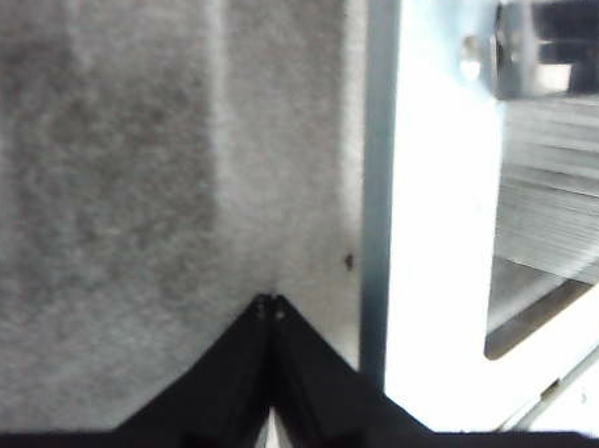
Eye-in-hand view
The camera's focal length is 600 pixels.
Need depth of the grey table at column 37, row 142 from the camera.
9.1 cm.
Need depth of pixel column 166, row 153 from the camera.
10.8 cm.
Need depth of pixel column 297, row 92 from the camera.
12.5 cm.
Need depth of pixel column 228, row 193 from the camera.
12.0 cm.
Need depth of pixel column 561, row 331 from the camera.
14.8 cm.
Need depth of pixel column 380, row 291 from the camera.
9.5 cm.
